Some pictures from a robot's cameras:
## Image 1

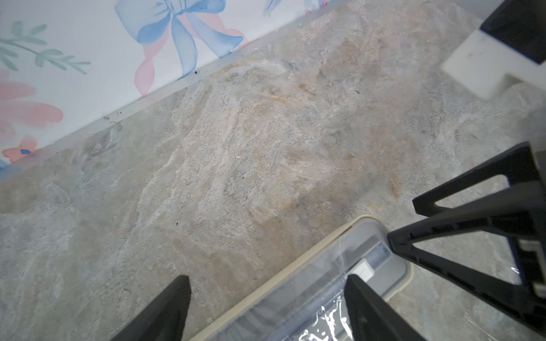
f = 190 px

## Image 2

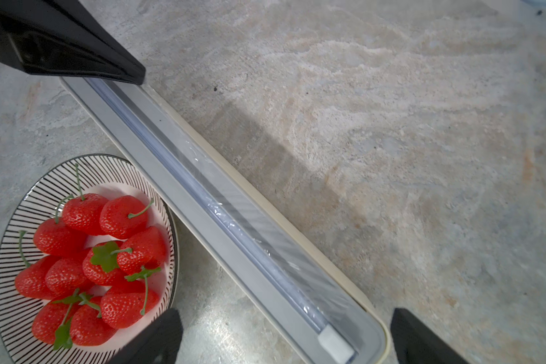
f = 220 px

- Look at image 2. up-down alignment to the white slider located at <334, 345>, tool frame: down by 5.0cm
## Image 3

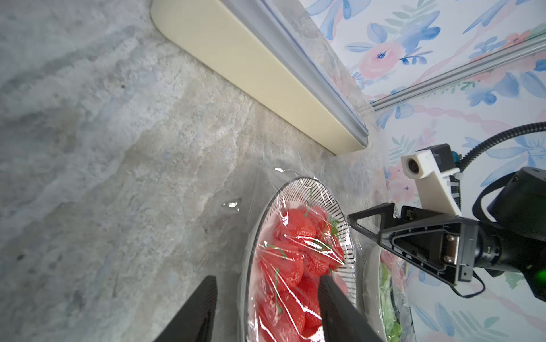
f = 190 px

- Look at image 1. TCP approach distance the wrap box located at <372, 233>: 5.1cm
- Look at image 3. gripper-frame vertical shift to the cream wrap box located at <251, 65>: up by 9.2cm
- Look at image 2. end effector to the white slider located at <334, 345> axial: 2.0cm
